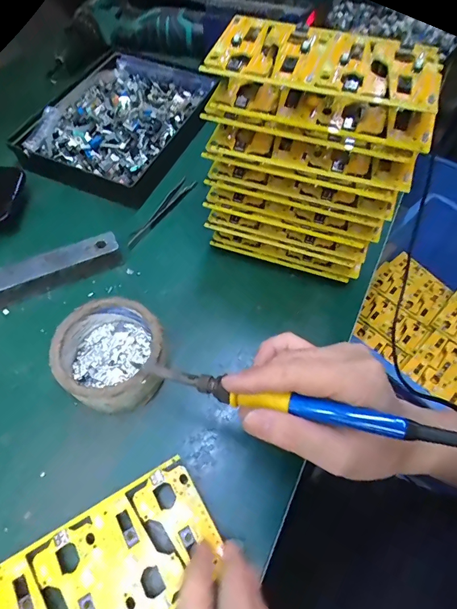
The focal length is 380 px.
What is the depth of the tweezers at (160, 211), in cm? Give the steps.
Opposite edges: (193, 181), (127, 248)
Physical span across the view ≈ 10.5 cm
Apparent span = √((193 - 127)² + (248 - 181)²) = 94 px
Distance from the camera = focal length × physical span / apparent span = 380 × 10.5 / 94 = 42.4 cm
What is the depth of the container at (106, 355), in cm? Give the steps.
Opposite edges: (48, 355), (166, 355)
Physical span across the view ≈ 9.7 cm
Apparent span = 166 - 48 = 118 px
Distance from the camera = focal length × physical span / apparent span = 380 × 9.7 / 118 = 31.2 cm
